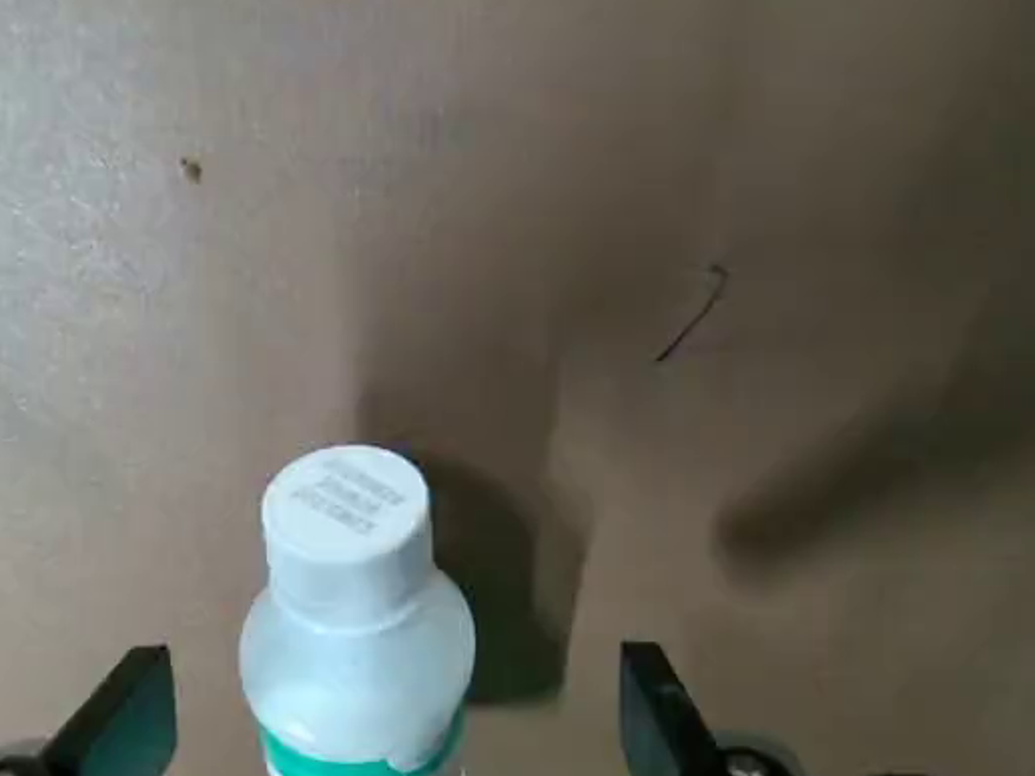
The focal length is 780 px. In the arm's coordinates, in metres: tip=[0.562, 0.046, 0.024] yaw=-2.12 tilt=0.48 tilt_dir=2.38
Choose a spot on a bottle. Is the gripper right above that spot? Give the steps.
Bottle: at (354, 680)
Where the gripper would land: (403, 652)
Error right in the picture ≈ -0.006 m
Error up in the picture ≈ 0.013 m, after correcting for the viewing angle (in raw pixels, the point is below the landing spot)
Picture right, in the arm's axes = (cos(yaw), sin(yaw)) = (cos(-2.12), sin(-2.12)) = (-0.522, -0.853)
Picture up, in the arm's axes = (-sin(yaw), cos(yaw)) = (0.853, -0.522)
Move = error right × picture right + error up × picture up = -0.006 × (-0.522, -0.853) + 0.013 × (0.853, -0.522) = (0.014, -0.002) m
Goal = tip + move = (0.562, 0.046) + (0.014, -0.002) = (0.576, 0.044) m
Length of the move = √(0.014² + (-0.002)²) = 0.014 m
Lined up (within 0.02 m)? 0.014 < 0.02, so yes
